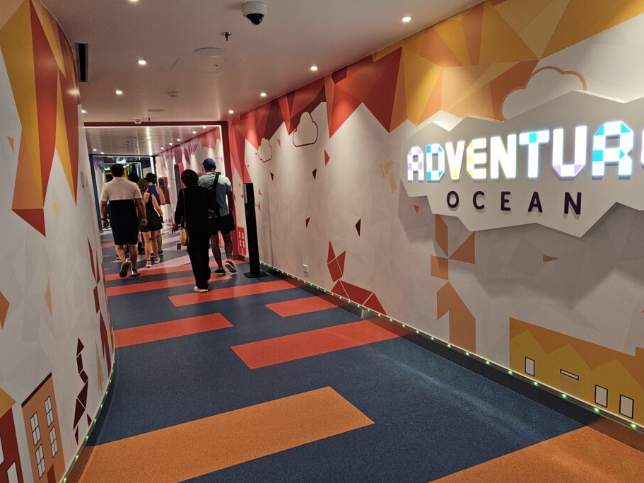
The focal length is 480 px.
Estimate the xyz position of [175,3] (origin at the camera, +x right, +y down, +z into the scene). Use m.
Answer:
(-0.94, -1.53, 3.12)

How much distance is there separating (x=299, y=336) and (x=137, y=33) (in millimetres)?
2957

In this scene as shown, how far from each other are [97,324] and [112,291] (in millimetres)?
3879

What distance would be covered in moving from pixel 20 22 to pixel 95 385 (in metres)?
2.12

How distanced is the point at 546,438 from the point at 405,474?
909 mm

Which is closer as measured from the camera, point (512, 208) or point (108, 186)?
point (512, 208)

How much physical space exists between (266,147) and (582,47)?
17.4 ft

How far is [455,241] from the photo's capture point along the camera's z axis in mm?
3768

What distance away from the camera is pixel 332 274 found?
19.3ft

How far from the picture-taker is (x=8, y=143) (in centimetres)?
204

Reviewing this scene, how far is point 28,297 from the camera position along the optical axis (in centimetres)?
209

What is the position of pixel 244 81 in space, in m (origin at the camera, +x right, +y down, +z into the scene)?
(-0.91, -1.88, 5.70)

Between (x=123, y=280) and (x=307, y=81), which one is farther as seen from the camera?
(x=123, y=280)

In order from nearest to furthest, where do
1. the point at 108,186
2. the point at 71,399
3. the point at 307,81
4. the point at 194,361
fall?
the point at 71,399 → the point at 194,361 → the point at 307,81 → the point at 108,186

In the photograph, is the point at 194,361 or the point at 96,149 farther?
the point at 96,149

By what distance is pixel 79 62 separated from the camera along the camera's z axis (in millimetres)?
4339

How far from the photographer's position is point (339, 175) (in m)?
5.43

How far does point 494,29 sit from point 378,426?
2710 millimetres

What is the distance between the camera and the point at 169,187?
16.8 meters

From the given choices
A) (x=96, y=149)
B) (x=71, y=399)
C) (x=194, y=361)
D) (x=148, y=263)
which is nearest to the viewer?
(x=71, y=399)

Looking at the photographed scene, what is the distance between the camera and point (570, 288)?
2910 mm

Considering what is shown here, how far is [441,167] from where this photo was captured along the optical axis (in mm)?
3814

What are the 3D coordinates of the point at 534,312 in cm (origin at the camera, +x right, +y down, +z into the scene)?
(139, 46, 315)
